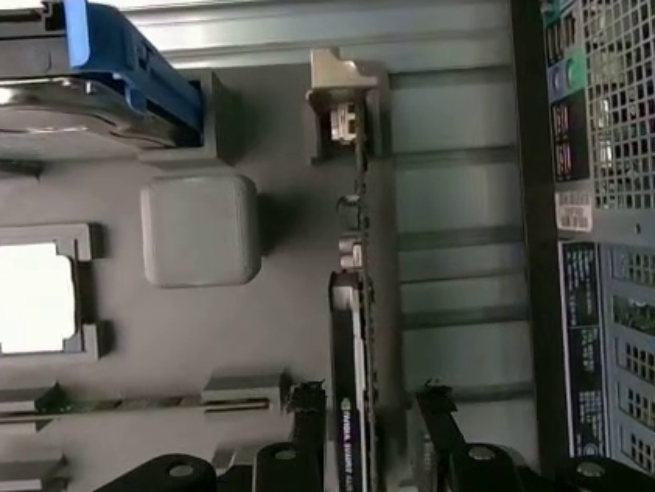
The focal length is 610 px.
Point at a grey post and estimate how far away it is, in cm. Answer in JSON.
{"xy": [198, 231], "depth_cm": 15.6}
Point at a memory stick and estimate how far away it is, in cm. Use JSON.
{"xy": [120, 400], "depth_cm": 29.4}
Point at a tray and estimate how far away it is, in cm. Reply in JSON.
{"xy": [153, 354], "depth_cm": 29.8}
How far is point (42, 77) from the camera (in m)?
0.146
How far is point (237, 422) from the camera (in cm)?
29.7
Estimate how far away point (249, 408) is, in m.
0.277
